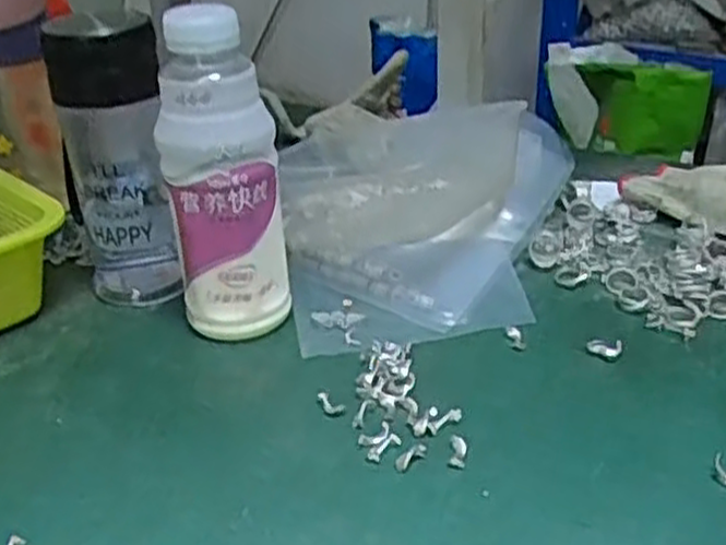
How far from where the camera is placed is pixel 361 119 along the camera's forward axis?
30.07 inches

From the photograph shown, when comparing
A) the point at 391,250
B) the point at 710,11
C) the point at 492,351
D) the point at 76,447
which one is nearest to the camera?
the point at 76,447

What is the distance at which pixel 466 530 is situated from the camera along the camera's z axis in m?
0.39

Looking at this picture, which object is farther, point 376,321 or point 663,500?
point 376,321

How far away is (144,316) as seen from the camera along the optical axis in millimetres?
567

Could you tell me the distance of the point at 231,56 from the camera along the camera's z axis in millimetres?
473

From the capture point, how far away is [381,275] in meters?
0.58

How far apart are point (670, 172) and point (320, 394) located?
36.5 cm

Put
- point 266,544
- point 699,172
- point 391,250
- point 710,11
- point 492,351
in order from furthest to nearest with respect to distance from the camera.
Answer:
point 710,11
point 699,172
point 391,250
point 492,351
point 266,544

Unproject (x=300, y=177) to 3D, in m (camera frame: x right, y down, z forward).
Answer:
(-0.050, -0.077, 0.699)

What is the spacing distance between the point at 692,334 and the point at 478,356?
134 mm

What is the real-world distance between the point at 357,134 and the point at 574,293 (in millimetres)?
258

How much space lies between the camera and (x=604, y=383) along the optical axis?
0.49 metres

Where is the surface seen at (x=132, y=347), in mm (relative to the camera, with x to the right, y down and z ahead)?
(-142, 46, 536)

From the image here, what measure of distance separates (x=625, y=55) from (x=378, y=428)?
1.32 meters

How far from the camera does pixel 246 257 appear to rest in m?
0.51

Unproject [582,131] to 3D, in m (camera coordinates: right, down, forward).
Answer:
(0.431, -0.277, 1.679)

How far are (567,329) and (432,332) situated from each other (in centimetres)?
8.4

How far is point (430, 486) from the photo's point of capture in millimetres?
419

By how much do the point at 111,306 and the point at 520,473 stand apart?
303 millimetres

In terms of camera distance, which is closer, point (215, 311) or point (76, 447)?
point (76, 447)

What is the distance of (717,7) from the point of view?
1771 mm

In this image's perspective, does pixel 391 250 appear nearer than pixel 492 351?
No
